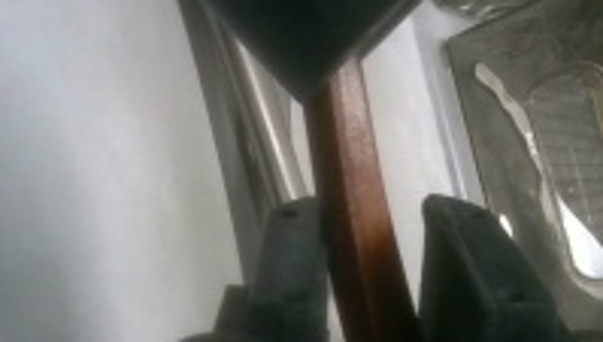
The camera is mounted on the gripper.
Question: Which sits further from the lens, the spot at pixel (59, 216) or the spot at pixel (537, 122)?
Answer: Probably the spot at pixel (537, 122).

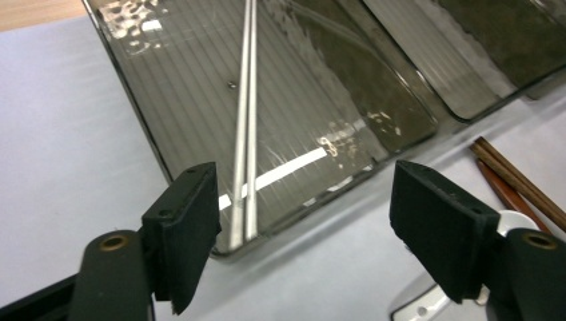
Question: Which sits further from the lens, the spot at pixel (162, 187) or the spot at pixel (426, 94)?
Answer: Probably the spot at pixel (162, 187).

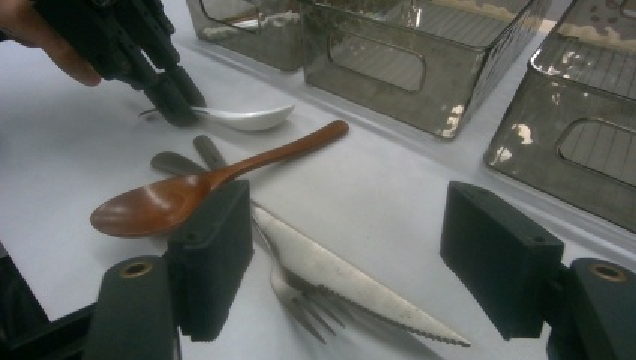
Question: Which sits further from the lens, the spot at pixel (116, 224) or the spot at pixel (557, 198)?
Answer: Probably the spot at pixel (557, 198).

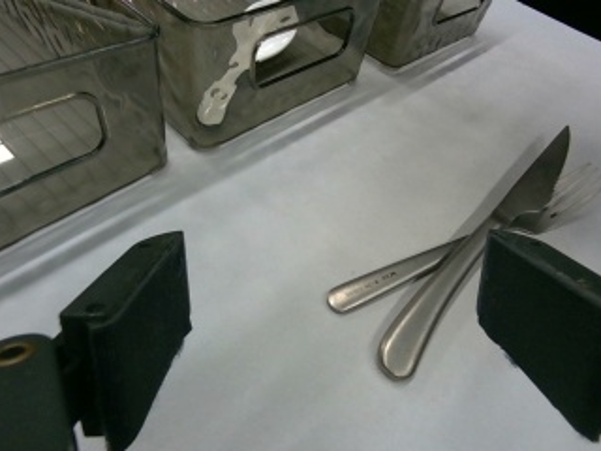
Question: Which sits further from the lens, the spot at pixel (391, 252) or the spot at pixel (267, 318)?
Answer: Probably the spot at pixel (391, 252).

